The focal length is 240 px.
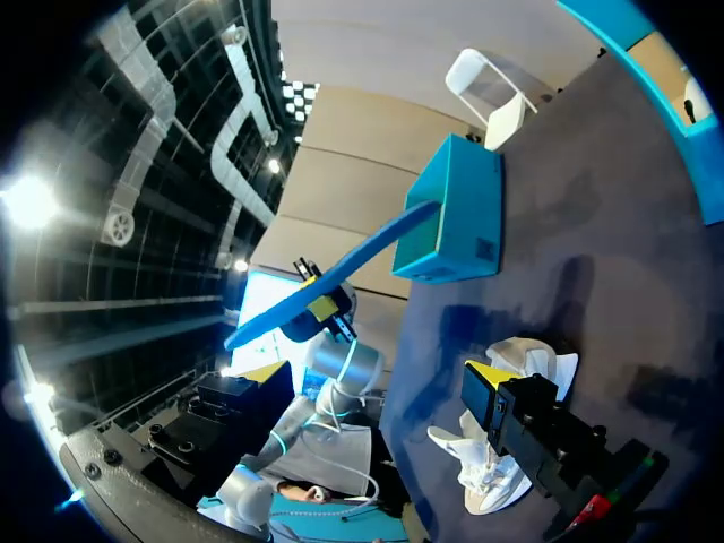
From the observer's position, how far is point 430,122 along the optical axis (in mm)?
2206

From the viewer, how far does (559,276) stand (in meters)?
0.277

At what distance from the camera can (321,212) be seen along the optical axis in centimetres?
231.7

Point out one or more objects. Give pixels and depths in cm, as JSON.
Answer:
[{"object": "shoe", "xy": [487, 468], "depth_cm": 18.7}]

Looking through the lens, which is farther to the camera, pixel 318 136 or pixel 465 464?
pixel 318 136

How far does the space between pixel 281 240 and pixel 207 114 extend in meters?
3.726

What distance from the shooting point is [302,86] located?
3674 mm

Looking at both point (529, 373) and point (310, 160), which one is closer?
point (529, 373)

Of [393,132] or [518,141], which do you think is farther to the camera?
[393,132]

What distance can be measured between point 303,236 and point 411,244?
1.636 m

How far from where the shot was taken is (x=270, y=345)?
1750 mm

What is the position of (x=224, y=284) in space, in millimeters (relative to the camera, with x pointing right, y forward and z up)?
(-4069, 5373, -165)

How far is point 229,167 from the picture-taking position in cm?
410.6

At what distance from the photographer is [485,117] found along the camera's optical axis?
121.5 cm

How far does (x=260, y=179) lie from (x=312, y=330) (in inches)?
255.54

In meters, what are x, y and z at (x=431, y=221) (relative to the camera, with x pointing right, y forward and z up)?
(0.189, 0.817, 0.203)

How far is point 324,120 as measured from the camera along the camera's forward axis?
2.144 meters

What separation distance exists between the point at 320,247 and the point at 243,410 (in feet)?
7.147
